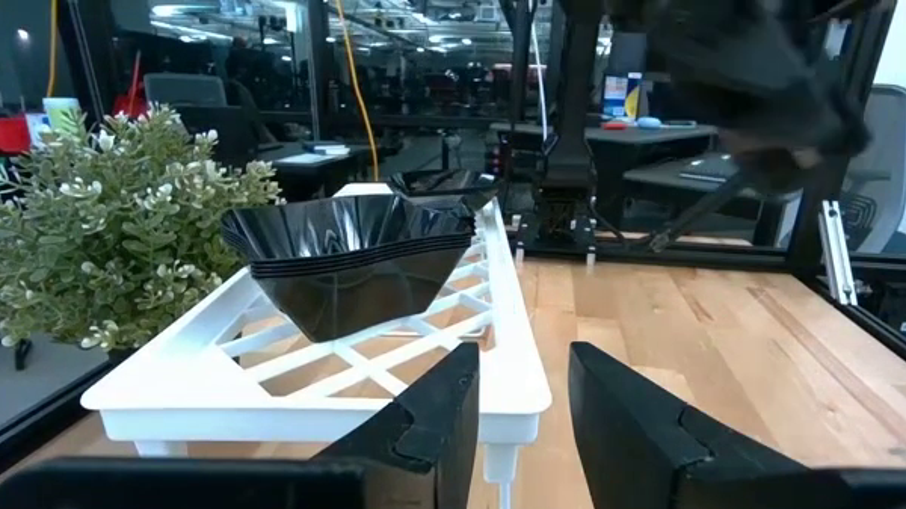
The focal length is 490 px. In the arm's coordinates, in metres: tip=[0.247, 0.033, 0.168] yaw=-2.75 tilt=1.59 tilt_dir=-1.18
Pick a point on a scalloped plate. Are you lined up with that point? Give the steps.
Scalloped plate: pixel (354, 262)
Where the gripper would land if lowered vertically: below the picture
Gap right in the picture ≈ -0.056 m
Gap up in the picture ≈ 0.069 m
Picture right, in the arm's axes = (cos(yaw), sin(yaw)) = (cos(-2.75), sin(-2.75)) = (-0.924, -0.382)
Picture up, in the arm's axes = (-sin(yaw), cos(yaw)) = (0.382, -0.924)
Move = gap right × picture right + gap up × picture up = -0.056 × (-0.924, -0.382) + 0.069 × (0.382, -0.924) = (0.078, -0.042) m
Goal = tip + move = (0.247, 0.033) + (0.078, -0.042) = (0.325, -0.009) m
Distance to move = √(0.078² + (-0.042)²) = 0.089 m
Lined up (within 0.02 m)? 0.089 ≥ 0.02, so no
